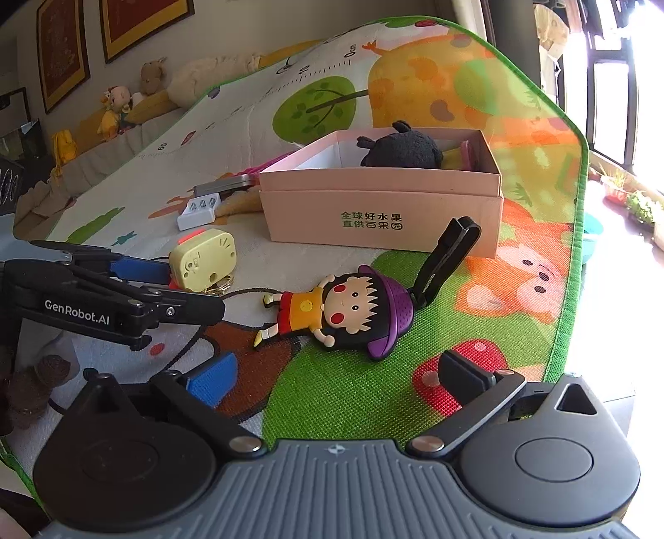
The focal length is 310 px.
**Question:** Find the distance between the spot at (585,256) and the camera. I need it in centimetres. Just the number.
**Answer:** 21.5

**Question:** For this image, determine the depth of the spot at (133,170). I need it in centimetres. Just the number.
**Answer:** 68.0

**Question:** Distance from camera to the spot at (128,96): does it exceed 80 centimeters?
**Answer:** yep

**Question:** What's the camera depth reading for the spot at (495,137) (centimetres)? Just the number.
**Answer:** 36.4

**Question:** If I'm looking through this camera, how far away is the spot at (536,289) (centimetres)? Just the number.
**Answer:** 19.4

